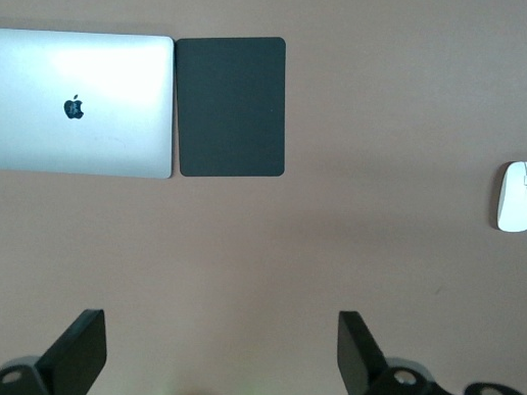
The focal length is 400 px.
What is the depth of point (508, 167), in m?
0.602
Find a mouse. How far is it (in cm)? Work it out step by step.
Location: (523, 185)
Endpoints: (516, 230), (526, 162)
Size in the image = sqrt((526 - 516)**2 + (230 - 162)**2) = 69 px
True size ~ 10.9 cm
Distance = focal length * true size / size in the image = 400 * 10.9 / 69 = 63.2 cm
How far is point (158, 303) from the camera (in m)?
0.667
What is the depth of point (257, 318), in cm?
67.1
